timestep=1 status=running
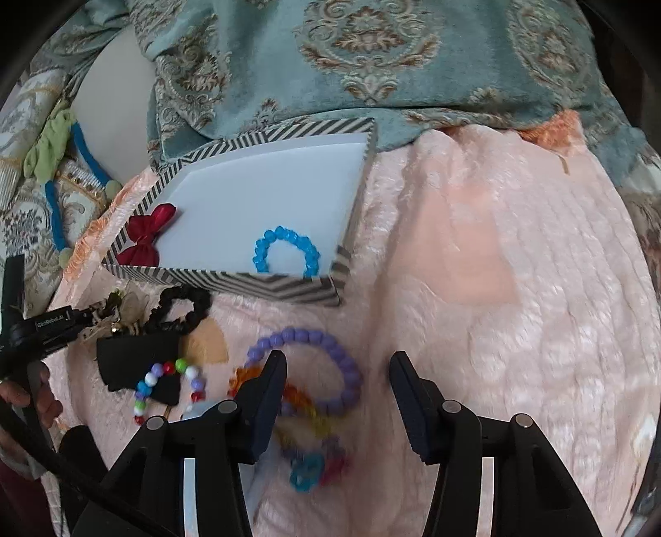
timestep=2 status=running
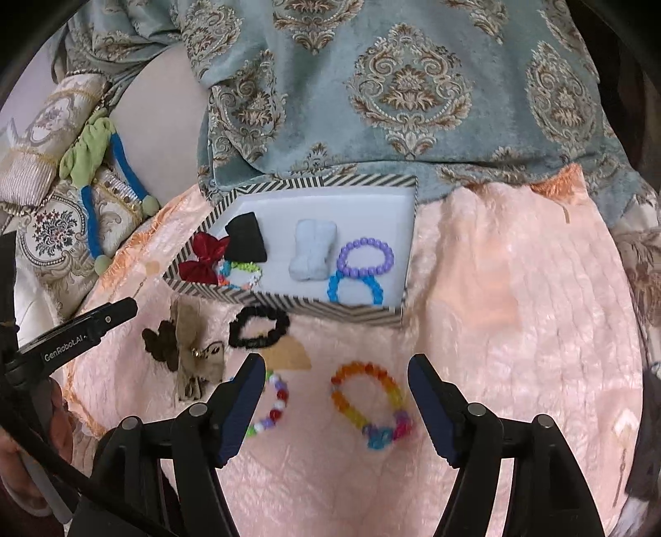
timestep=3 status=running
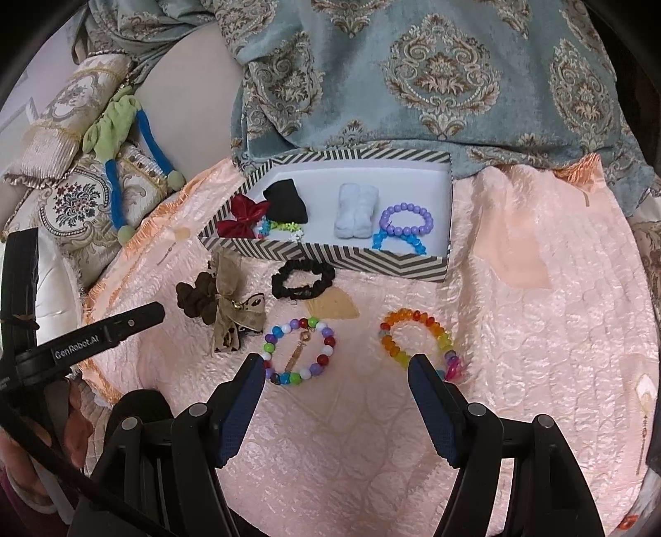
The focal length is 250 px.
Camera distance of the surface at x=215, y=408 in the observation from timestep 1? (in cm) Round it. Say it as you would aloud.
seven centimetres
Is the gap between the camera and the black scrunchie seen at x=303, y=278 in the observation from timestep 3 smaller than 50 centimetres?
yes
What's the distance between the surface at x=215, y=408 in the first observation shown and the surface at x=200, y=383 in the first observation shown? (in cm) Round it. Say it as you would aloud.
ten centimetres
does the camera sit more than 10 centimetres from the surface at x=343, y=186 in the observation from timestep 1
yes
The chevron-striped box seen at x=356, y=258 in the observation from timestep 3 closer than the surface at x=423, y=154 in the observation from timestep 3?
yes
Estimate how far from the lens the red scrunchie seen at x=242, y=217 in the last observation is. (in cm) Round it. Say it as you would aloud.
thirty-four centimetres
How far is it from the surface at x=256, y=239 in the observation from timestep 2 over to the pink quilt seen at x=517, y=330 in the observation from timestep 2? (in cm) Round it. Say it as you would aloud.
thirty-two centimetres
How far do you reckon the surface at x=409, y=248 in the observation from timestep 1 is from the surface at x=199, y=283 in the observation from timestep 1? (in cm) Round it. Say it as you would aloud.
sixteen centimetres
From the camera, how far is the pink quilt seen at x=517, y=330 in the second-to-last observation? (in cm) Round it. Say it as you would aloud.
nineteen centimetres
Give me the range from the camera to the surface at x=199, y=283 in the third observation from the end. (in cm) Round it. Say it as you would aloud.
nineteen centimetres
